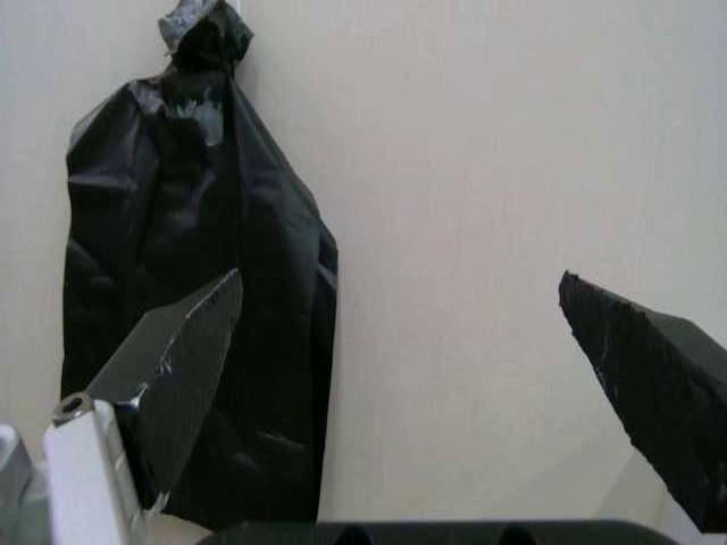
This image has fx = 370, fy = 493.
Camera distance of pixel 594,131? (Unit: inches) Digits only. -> 14.2
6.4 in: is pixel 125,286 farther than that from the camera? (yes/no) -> Yes.
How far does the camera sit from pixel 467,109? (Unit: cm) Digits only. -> 36.8
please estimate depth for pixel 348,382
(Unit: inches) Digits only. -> 16.2
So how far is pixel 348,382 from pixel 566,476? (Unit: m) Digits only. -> 0.251
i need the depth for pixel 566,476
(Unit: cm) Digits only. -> 40.0
